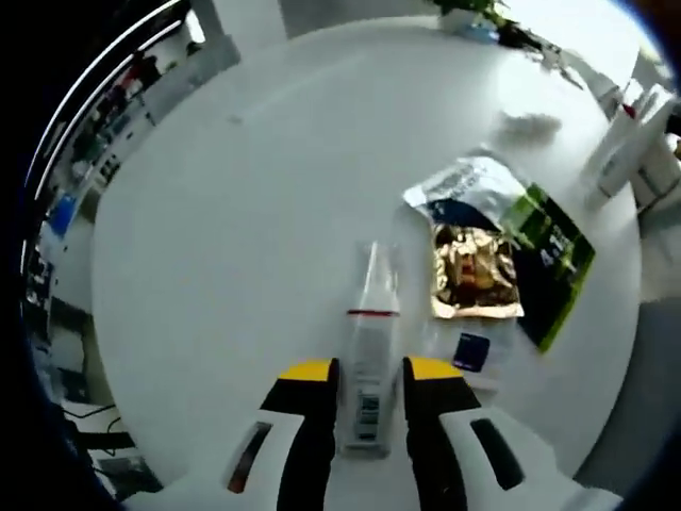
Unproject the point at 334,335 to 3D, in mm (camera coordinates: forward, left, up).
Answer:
(134, 18, -46)

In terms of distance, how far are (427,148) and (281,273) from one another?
16.7 centimetres

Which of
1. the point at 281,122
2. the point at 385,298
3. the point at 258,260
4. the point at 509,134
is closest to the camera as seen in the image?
the point at 385,298

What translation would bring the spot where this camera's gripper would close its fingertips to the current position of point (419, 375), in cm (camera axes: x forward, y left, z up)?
(-3.8, -2.7, 0.2)

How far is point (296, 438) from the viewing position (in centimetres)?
5.1

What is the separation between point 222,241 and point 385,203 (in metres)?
0.142

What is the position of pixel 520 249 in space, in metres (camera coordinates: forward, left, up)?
(0.139, -0.117, 0.009)

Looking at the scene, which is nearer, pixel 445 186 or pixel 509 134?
pixel 445 186

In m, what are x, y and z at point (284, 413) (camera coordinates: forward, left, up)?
(0.063, 0.028, -0.053)

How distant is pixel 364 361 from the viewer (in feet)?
0.325

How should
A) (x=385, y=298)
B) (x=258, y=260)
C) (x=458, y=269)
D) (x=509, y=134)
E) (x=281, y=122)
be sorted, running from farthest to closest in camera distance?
(x=281, y=122)
(x=509, y=134)
(x=258, y=260)
(x=458, y=269)
(x=385, y=298)

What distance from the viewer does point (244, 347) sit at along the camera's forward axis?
0.134 metres

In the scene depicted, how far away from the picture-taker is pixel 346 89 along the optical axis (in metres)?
0.248

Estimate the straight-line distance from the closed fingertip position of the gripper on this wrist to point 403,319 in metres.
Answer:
0.032

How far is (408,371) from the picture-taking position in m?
0.090

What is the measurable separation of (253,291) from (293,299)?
0.033m

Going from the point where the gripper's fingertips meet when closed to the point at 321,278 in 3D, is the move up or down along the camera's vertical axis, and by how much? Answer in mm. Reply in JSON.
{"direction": "up", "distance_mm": 39}

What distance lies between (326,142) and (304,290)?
14.9 centimetres

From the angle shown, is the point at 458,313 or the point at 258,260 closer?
the point at 458,313

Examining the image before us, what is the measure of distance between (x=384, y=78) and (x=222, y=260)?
0.329 metres

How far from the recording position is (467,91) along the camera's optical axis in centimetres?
23.6

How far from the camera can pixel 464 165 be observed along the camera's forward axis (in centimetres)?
17.4

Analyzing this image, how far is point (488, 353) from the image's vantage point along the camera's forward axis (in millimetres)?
119

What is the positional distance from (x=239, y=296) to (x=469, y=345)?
162 millimetres

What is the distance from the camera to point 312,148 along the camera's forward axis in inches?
7.85

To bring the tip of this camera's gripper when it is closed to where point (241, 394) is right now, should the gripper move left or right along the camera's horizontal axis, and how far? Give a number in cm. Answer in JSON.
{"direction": "left", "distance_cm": 8.4}

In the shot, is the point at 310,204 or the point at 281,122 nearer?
the point at 310,204
